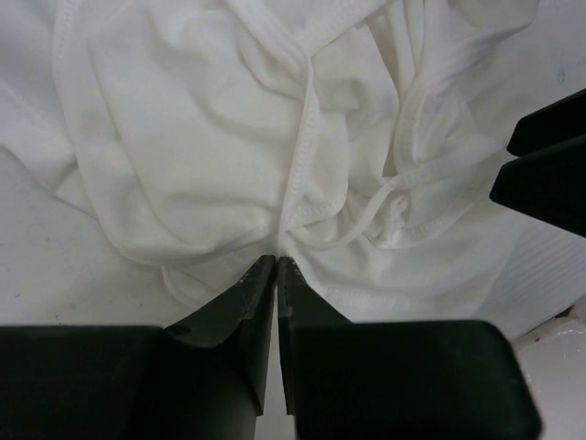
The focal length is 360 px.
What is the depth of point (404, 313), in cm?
17.2
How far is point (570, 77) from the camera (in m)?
0.172
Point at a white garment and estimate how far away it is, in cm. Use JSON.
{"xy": [332, 135], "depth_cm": 12.9}
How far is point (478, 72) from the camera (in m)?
0.156
